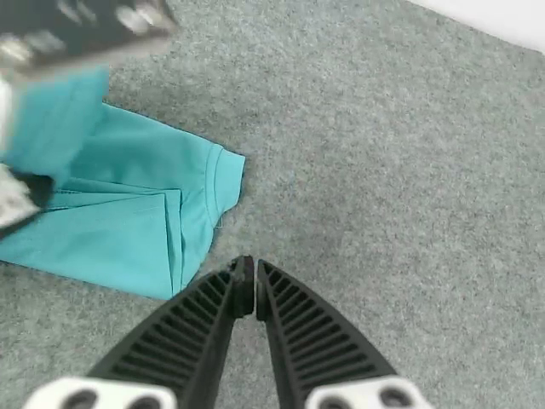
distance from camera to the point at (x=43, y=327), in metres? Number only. 0.26
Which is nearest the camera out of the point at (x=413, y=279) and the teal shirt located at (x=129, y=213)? teal shirt located at (x=129, y=213)
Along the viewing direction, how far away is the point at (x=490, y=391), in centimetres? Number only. 37
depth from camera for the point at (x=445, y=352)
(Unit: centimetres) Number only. 36
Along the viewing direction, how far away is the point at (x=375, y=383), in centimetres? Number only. 8
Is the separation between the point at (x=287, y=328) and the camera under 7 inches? Yes
